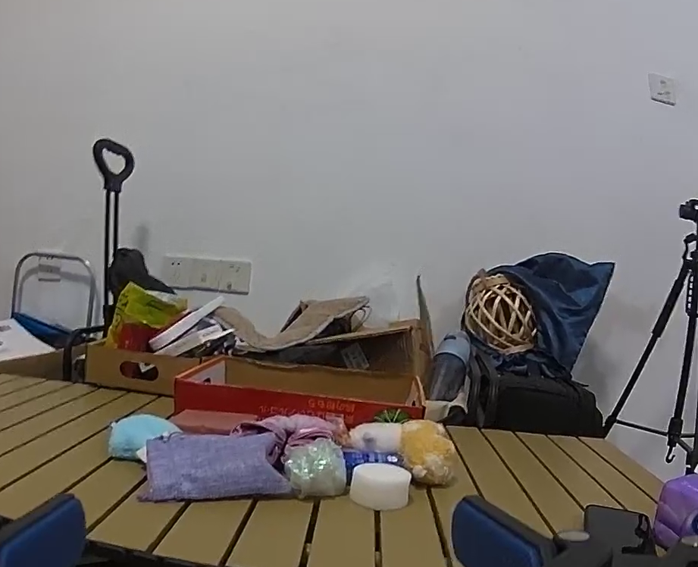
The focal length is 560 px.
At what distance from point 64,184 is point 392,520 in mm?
1494

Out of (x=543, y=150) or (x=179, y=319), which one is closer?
(x=179, y=319)

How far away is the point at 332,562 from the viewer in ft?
1.329

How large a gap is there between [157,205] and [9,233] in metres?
0.531

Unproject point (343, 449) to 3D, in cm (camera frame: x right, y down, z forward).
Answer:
(-0.4, 18.6, 61.9)

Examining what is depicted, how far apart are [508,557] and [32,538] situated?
0.318ft

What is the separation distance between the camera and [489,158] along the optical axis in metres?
1.486

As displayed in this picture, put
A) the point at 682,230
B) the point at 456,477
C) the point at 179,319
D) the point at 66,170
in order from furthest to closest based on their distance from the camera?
the point at 66,170, the point at 682,230, the point at 179,319, the point at 456,477

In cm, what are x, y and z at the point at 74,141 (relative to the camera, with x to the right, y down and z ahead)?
(-82.3, -46.5, 156.0)

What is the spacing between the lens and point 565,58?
1476mm

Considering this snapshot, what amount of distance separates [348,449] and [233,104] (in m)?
1.192

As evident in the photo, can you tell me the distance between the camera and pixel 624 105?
1.464 m

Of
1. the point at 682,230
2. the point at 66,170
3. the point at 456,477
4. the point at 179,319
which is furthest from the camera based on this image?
the point at 66,170

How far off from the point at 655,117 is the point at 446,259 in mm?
802

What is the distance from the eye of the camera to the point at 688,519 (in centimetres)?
42.9

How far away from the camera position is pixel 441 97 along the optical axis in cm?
149.7

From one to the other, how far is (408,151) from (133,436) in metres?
1.136

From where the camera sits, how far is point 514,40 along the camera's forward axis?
1.487 metres

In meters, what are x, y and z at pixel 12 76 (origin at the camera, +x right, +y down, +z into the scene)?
(-1.093, -0.749, 1.576)

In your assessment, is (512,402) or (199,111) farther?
(199,111)

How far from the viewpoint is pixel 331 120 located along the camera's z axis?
1.514 m

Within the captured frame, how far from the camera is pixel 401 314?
149.4 cm

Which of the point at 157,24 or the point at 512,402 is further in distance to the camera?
the point at 157,24
